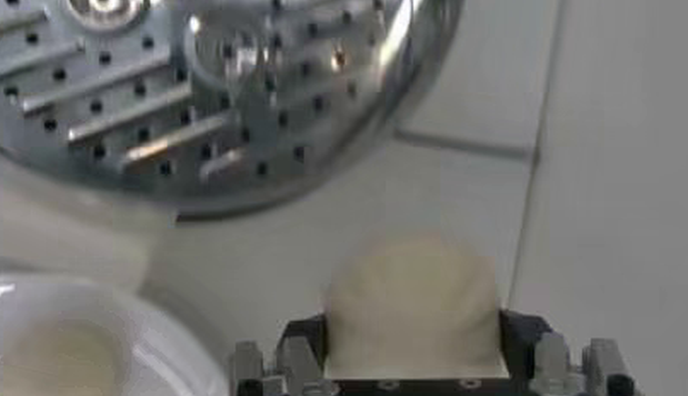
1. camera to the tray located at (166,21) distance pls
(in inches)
Depth: 13.2 inches.
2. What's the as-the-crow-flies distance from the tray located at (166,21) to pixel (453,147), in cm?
About 28.4 centimetres apart.
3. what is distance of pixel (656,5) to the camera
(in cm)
Its depth is about 58.9 centimetres.
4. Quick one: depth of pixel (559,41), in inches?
The camera is 22.0 inches from pixel (559,41).
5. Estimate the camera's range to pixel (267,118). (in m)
Close to 0.345 metres.
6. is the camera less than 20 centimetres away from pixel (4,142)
Nope
